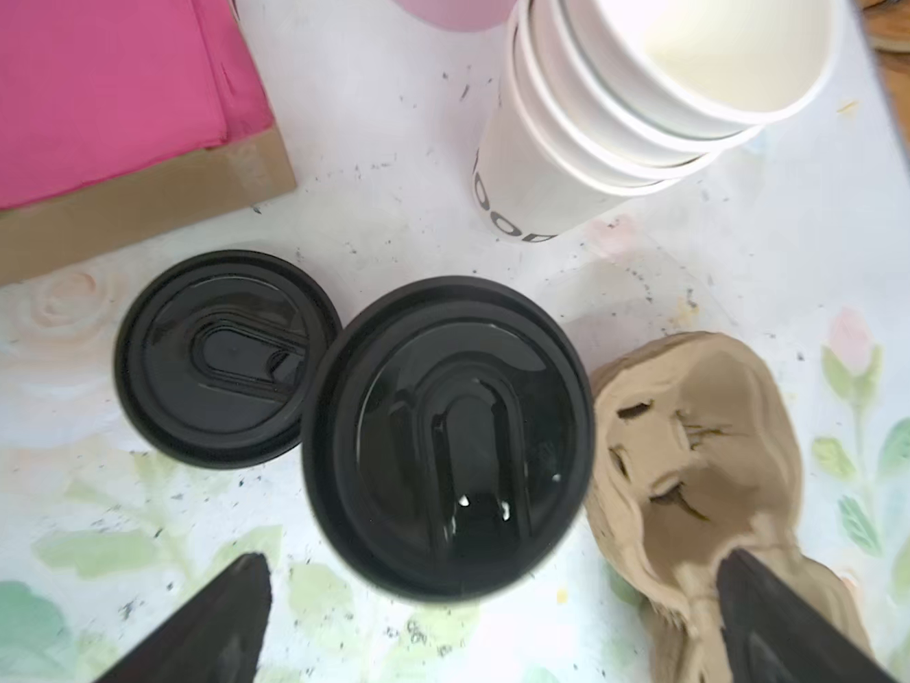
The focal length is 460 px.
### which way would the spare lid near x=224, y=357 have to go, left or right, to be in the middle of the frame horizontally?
right

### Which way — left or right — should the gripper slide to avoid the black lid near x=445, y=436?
right

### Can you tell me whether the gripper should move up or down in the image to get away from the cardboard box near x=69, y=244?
down

